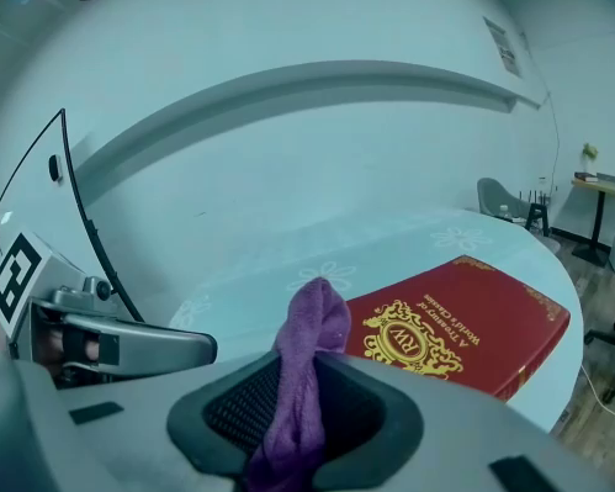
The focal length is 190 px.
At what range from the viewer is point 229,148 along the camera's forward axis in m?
0.78

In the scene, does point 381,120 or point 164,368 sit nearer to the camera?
point 164,368

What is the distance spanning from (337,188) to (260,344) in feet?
2.73

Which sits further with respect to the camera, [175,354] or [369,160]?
[369,160]

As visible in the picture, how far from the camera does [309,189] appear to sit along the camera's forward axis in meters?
0.90

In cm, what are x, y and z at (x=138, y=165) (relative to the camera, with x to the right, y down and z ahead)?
(-83.7, -41.5, 69.6)

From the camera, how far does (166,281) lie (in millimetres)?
876

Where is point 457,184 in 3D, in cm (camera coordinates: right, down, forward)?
(103.0, -43.3, 105.8)

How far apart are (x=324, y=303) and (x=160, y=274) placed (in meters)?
1.12

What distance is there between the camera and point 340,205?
950 mm

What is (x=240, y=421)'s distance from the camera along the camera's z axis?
5.6 cm

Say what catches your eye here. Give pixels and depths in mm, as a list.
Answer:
- red book [464, 323]: 142 mm
- purple cloth [300, 392]: 81 mm

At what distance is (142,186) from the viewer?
0.73 m

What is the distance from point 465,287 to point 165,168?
1119 mm

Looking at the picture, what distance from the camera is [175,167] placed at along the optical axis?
74.6 centimetres

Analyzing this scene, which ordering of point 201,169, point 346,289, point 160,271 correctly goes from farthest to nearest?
point 160,271, point 201,169, point 346,289

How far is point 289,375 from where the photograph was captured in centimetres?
8.7

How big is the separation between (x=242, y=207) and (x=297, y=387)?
879mm
